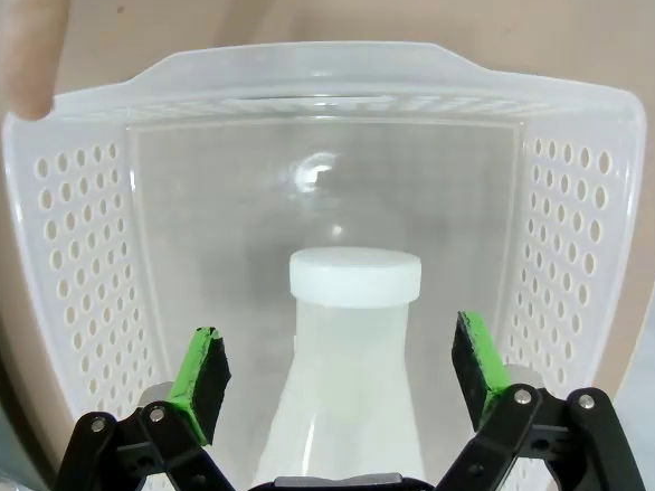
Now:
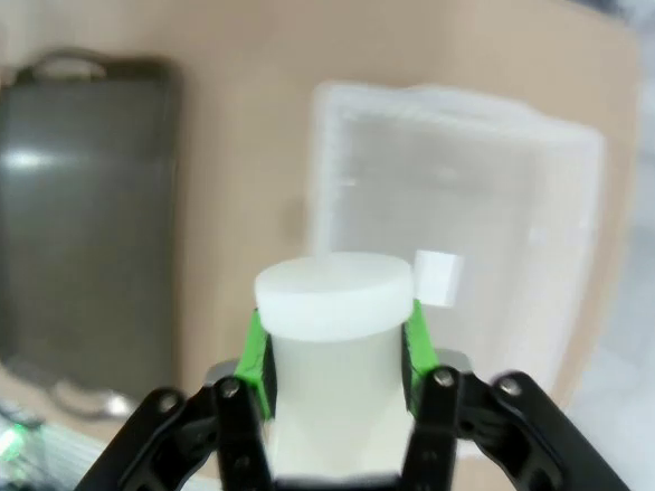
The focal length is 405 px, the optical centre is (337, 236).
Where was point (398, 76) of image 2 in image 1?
[189, 22]
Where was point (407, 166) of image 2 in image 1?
[226, 176]
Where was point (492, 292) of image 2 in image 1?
[423, 365]
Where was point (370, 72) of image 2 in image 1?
[145, 29]
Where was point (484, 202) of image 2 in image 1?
[384, 220]
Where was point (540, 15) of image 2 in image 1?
out of view
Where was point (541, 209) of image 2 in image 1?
[500, 214]
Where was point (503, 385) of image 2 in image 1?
on the gripper
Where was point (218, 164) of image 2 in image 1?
[0, 221]
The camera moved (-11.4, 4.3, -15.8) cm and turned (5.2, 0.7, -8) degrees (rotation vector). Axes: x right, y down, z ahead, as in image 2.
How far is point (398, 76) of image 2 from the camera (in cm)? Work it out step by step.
In image 1: (189, 22)
Lens distortion: too large to triangulate
Depth ≈ 33.6 cm
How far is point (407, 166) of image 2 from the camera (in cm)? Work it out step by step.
In image 1: (226, 176)
Lens distortion: small
With the camera's turn undone = (226, 176) rotated by (-5.2, -0.7, 8) degrees = (229, 198)
Disparity in x = 229 − 407 = -178 px
Pixels from centre = 229 − 337 = -108 px
Depth = (focal length × move right − pixels from centre × move ahead) ÷ disparity = (405 × (-11.4) − (-108) × (-15.8)) ÷ (-178) = (-4617 − 1706.4) ÷ (-178) = -6323.4 ÷ (-178) = 35.5 cm
